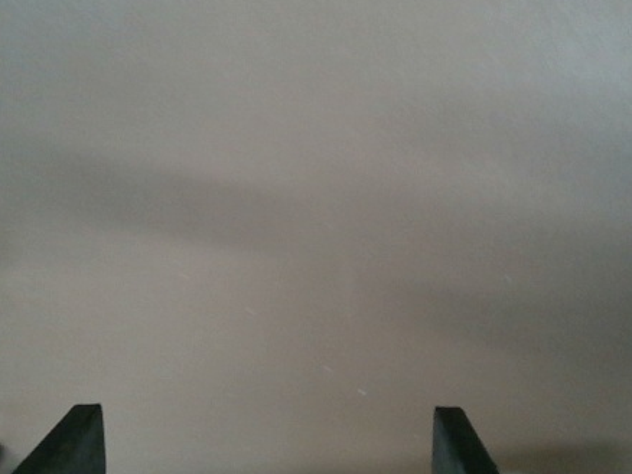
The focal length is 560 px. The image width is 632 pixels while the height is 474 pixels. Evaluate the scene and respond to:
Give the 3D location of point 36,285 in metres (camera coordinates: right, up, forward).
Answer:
(-0.163, -0.029, 0.323)

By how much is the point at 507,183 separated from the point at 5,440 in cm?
35.3

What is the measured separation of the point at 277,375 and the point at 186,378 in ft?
0.18

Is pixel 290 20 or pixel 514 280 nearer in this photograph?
pixel 290 20

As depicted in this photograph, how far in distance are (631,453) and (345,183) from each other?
0.25 meters

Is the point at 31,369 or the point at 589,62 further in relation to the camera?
the point at 31,369

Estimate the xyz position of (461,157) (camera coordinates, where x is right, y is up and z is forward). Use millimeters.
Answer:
(75, 41, 290)

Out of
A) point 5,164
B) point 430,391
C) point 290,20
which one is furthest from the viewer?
point 430,391

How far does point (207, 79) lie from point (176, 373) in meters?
0.18

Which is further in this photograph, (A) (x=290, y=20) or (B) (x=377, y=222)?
(B) (x=377, y=222)

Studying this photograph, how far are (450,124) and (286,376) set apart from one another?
0.575 ft

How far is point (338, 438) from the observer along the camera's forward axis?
0.36 meters

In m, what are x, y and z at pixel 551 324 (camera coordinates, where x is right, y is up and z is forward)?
(0.135, -0.050, 0.323)

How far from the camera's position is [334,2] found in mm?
265

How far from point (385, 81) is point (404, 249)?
0.09 m

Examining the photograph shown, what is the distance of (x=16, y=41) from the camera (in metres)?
0.27

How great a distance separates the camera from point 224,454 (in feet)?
1.19

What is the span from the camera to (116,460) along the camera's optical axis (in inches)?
14.47

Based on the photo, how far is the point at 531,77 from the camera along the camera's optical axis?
0.28 meters

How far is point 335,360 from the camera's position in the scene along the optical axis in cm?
33.5

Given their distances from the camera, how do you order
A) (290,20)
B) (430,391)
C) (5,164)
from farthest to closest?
(430,391) > (5,164) > (290,20)

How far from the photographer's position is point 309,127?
28.7 centimetres

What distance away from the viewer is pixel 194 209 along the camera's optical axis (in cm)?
30.4
